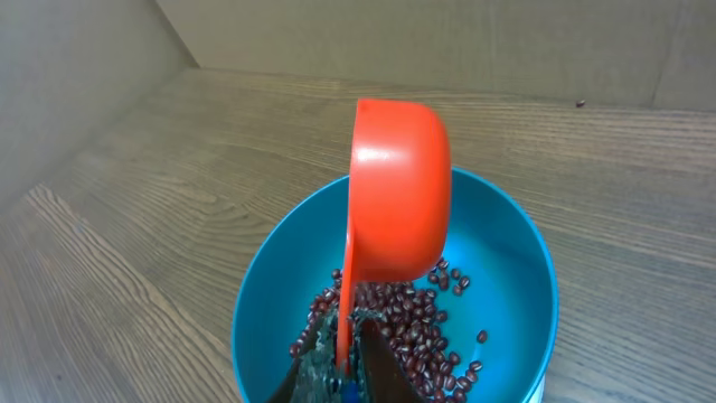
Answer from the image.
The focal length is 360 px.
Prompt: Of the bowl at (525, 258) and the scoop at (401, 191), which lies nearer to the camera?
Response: the scoop

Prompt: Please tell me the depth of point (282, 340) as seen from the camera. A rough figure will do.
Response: 225 millimetres

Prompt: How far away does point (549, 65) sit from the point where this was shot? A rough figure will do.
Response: 353 millimetres

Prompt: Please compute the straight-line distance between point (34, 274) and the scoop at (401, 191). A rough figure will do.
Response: 612 millimetres

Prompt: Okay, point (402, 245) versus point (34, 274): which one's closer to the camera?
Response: point (402, 245)

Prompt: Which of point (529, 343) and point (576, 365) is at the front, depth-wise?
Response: point (529, 343)

